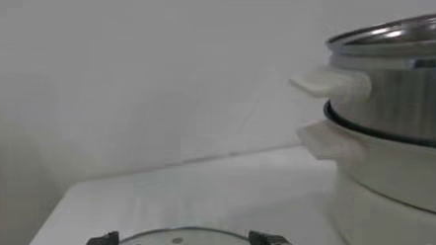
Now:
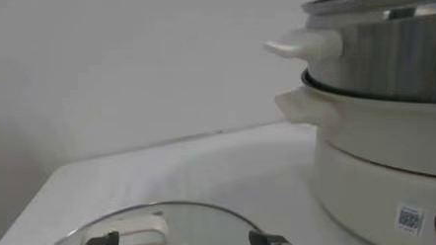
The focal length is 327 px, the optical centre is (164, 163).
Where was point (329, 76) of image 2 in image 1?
[357, 116]
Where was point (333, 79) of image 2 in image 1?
[360, 119]
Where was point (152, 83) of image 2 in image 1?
[168, 105]
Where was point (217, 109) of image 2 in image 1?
[232, 131]
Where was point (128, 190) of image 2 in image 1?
[144, 212]
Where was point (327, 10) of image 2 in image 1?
[355, 53]
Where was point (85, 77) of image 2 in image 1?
[102, 97]
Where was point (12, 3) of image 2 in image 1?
[35, 25]
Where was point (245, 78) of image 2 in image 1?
[260, 102]
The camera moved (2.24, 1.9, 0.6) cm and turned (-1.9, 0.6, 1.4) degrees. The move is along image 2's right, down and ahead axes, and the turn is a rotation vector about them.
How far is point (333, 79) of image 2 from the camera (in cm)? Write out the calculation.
Same point in image 1: (360, 119)
Lens distortion: small
Corrected for the turn = (360, 119) rotated by (1.9, -0.6, -1.4) degrees = (355, 103)
Disparity in y = 103 - 79 = 24 px
Pixels from centre = 103 - 163 = -60 px
Depth = (focal length * move down - pixels from centre * move ahead) / disparity = (327 * 1.9 - (-60) * 0.6) / 24 = (621.3 - (-36)) / 24 = 657.3 / 24 = 27.4 cm
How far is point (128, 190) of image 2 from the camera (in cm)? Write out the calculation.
Same point in image 1: (144, 212)
Lens distortion: small
Corrected for the turn = (144, 212) rotated by (1.9, -0.6, -1.4) degrees = (142, 202)
Disparity in x = 142 - 128 = 14 px
Pixels from centre = 142 - 164 = -22 px
Depth = (focal length * move right - pixels from centre * move ahead) / disparity = (327 * 2.24 - (-22) * 0.6) / 14 = (732.48 - (-13.2)) / 14 = 745.68 / 14 = 53.3 cm
